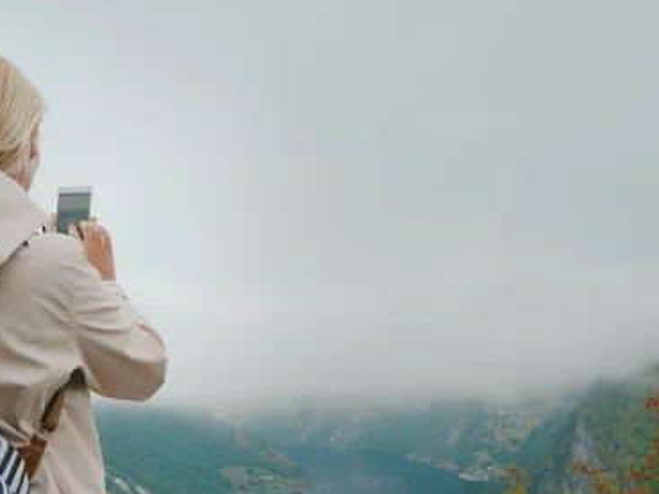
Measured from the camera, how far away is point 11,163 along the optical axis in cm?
108

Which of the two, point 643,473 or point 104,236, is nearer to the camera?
point 104,236

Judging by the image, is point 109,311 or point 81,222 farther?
point 81,222

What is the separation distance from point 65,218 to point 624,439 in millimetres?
85836

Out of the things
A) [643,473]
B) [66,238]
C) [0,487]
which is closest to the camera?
[0,487]

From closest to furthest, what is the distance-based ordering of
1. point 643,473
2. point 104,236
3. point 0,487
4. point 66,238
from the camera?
point 0,487 < point 66,238 < point 104,236 < point 643,473

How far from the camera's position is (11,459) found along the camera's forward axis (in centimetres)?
93

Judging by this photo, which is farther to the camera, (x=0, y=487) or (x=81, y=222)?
(x=81, y=222)

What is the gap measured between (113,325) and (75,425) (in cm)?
20

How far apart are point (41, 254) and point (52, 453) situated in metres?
0.34

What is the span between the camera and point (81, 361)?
105 cm

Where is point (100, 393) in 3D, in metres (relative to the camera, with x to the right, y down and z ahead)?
(-0.45, 0.29, 1.19)

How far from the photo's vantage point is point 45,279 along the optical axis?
0.98 m

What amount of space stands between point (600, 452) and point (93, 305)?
89139mm

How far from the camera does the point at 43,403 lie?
1000mm

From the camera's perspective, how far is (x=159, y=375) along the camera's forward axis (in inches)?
46.1

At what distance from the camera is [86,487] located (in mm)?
1061

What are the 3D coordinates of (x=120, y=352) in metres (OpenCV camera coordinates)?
(-0.37, 0.19, 1.07)

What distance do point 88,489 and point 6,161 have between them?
60cm

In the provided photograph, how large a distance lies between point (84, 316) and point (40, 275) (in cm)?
10

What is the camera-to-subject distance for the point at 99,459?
1.12 m

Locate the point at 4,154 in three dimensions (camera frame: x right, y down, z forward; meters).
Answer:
(-0.58, -0.16, 1.06)

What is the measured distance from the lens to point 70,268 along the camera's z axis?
101 cm
